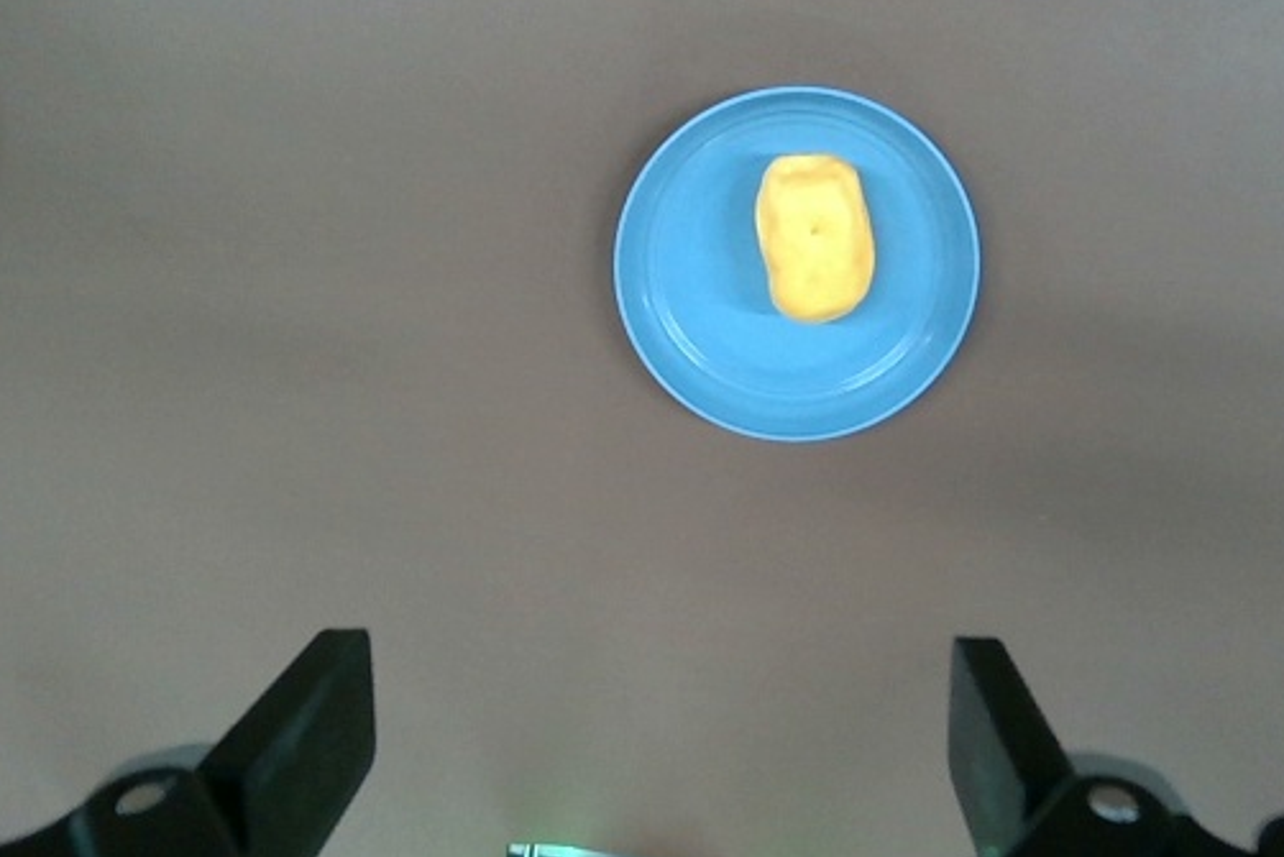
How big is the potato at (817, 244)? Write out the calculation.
Physical size: about 8.6 cm
Opposite edges: (799, 155), (832, 318)
Size in the image = sqrt((832 - 799)^2 + (318 - 155)^2) = 166 px
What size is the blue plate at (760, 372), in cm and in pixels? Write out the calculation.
Physical size: about 19.8 cm
Opposite edges: (615, 263), (978, 263)
Size in the image = 978 - 615 = 363 px
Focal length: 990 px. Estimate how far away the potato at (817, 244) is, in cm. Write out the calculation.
Depth = focal length * physical size / size in the image = 990 * 8.6 / 166 = 51.3 cm
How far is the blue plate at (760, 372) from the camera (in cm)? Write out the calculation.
Depth = focal length * physical size / size in the image = 990 * 19.8 / 363 = 54.0 cm
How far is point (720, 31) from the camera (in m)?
0.528
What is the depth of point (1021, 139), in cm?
53.8
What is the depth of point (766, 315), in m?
0.563
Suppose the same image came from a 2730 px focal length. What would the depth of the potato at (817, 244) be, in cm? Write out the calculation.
Depth = focal length * physical size / size in the image = 2730 * 8.6 / 166 = 141.4 cm
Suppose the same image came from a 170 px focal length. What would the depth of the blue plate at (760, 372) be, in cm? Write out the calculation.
Depth = focal length * physical size / size in the image = 170 * 19.8 / 363 = 9.3 cm
